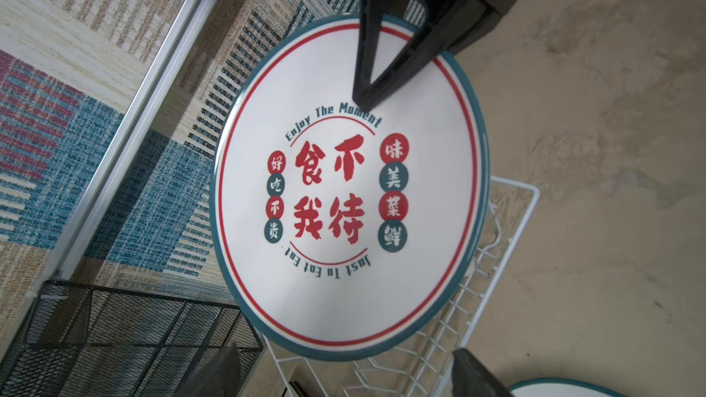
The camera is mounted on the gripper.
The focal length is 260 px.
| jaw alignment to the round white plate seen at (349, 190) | 0.6 centimetres to the right; 2.3 centimetres up |
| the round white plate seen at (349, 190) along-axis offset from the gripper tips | 10.0 centimetres |
